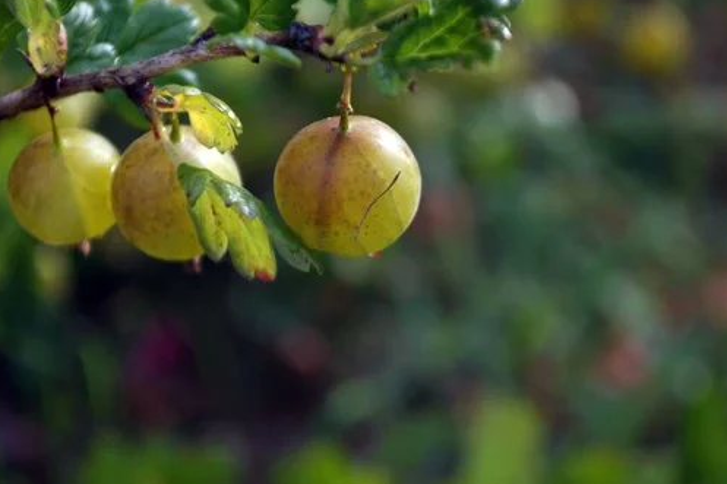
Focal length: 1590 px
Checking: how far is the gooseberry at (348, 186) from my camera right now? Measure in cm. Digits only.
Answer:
17.9
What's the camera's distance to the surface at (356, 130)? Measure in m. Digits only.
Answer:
0.181
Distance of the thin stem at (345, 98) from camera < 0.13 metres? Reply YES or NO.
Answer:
NO
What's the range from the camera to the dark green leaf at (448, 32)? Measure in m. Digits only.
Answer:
0.170
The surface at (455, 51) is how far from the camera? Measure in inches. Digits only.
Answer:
6.7
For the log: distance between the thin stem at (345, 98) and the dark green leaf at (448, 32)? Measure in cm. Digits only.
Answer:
1.5
